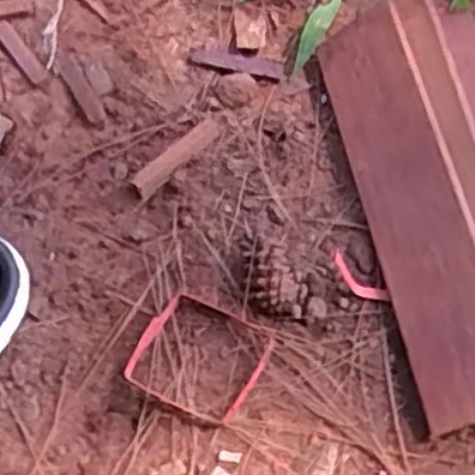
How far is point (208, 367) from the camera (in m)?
0.496
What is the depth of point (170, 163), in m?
0.563
